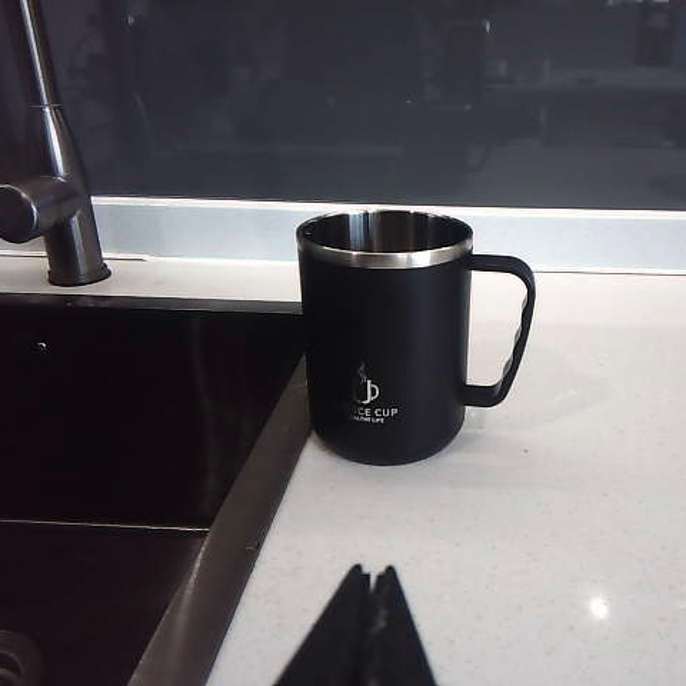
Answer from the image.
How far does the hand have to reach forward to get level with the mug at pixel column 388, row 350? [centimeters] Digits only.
17
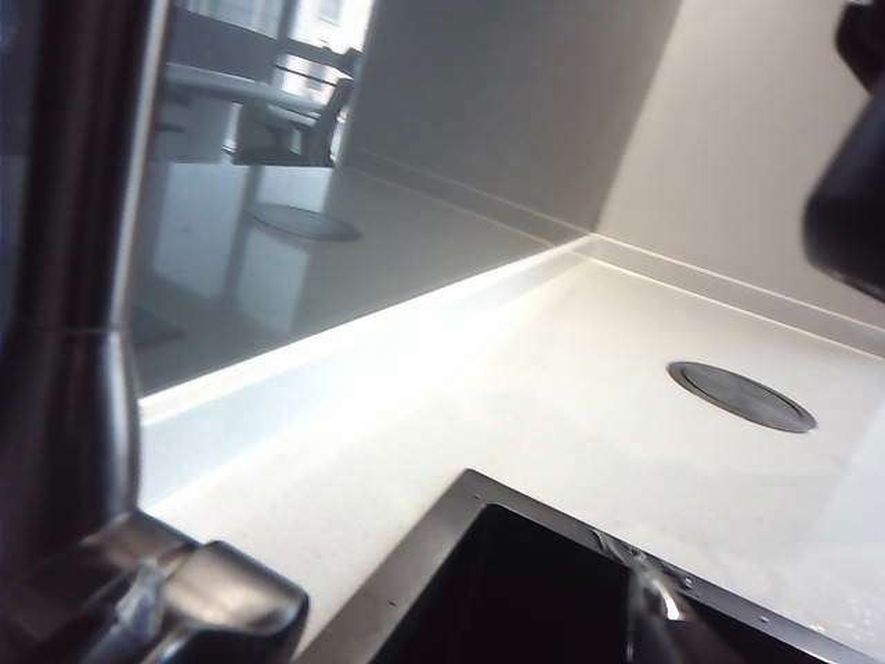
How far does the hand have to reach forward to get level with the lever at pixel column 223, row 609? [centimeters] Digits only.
3
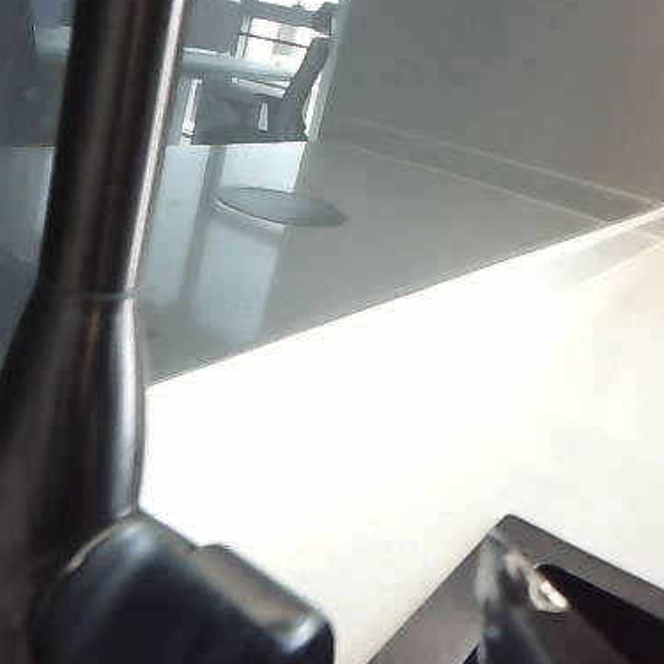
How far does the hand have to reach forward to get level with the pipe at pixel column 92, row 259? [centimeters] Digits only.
9
